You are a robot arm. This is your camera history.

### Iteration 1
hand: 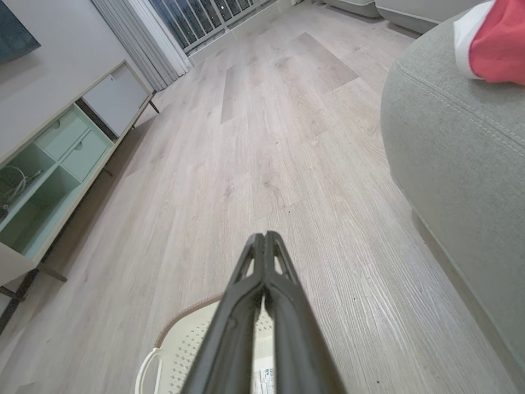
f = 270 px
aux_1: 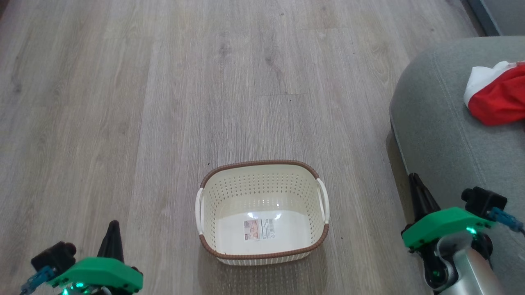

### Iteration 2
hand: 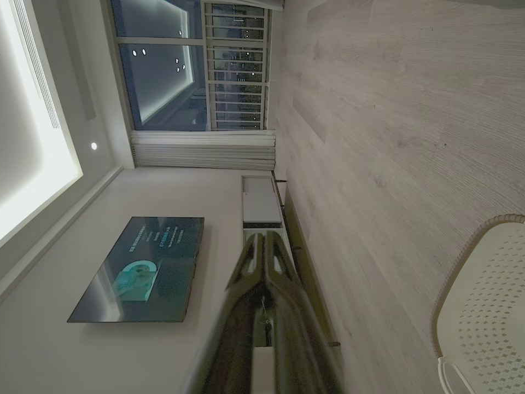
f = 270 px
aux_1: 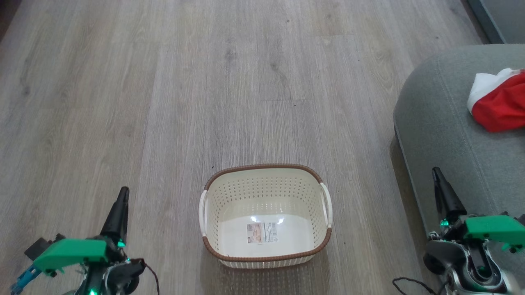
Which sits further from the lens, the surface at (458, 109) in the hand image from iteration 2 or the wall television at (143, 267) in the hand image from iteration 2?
The wall television at (143, 267) in the hand image from iteration 2
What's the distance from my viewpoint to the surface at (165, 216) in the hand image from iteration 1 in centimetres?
118 cm
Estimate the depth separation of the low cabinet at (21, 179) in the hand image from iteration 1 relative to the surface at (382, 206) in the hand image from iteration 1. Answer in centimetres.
67 cm
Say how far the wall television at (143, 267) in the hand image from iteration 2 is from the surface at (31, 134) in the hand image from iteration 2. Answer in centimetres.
217 cm
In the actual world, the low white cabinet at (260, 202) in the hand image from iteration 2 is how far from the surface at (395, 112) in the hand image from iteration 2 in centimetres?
170 cm
